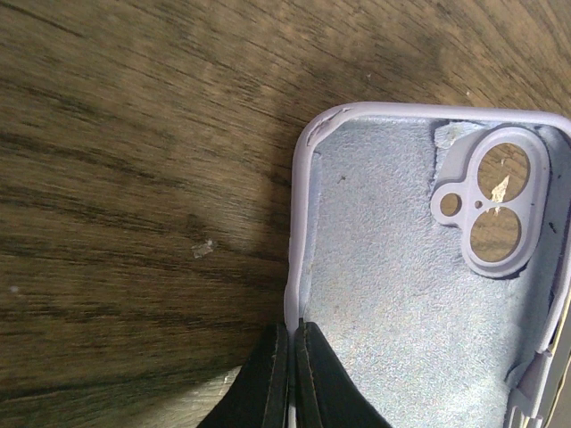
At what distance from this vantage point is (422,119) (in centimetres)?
9.6

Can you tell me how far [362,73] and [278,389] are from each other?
81mm

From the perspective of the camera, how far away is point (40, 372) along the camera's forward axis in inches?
2.57

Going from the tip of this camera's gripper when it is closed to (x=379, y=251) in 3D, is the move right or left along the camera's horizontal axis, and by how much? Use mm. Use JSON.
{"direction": "right", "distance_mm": 26}

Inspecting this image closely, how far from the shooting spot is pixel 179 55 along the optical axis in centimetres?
6.7

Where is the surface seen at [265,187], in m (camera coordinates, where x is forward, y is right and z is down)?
(0.086, -0.006, -0.007)

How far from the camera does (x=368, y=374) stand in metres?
0.109

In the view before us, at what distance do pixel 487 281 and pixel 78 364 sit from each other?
123mm

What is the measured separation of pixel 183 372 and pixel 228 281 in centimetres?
2.4

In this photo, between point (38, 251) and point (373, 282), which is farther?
point (373, 282)

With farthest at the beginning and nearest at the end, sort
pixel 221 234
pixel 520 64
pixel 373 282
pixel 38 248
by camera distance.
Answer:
pixel 520 64 → pixel 373 282 → pixel 221 234 → pixel 38 248

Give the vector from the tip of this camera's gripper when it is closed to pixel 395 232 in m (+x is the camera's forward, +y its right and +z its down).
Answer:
(0.008, 0.031, -0.030)

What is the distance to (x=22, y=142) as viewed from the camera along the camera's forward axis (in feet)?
0.183

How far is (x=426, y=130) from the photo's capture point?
0.099 m

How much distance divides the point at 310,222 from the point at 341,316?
0.030m

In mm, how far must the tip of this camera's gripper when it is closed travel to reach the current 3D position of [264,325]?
9

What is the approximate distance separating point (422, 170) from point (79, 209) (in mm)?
87

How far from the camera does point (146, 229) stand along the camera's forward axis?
7.1cm

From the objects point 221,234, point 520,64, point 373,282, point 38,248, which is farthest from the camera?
point 520,64

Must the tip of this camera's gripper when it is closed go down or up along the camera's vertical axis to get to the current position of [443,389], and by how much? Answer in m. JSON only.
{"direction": "down", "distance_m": 0.026}

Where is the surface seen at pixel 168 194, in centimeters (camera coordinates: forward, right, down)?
(7.2, -2.5, -0.5)

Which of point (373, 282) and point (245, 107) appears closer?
point (245, 107)

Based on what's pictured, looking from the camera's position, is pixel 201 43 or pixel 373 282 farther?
pixel 373 282

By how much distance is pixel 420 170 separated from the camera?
101 mm

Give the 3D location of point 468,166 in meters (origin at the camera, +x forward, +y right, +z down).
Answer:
(0.107, 0.055, -0.016)

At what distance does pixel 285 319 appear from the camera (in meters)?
0.091

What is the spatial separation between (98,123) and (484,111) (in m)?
0.095
